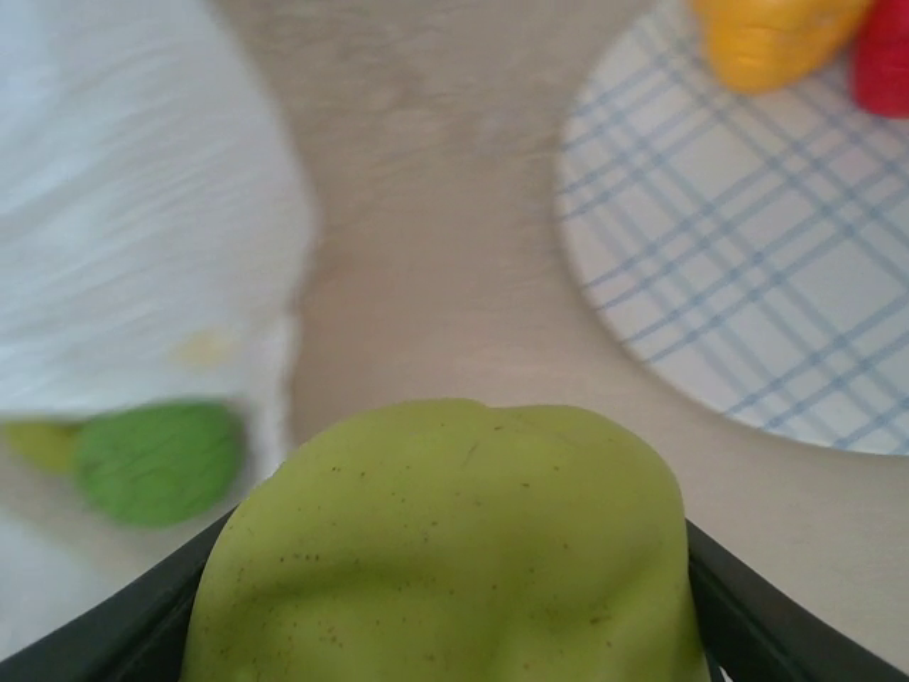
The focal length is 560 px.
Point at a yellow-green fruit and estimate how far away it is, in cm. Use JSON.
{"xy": [448, 554], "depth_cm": 7.1}
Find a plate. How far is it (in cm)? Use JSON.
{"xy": [739, 284], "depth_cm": 24.5}
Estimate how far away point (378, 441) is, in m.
0.083
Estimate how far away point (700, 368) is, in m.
0.238
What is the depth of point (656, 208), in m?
0.265
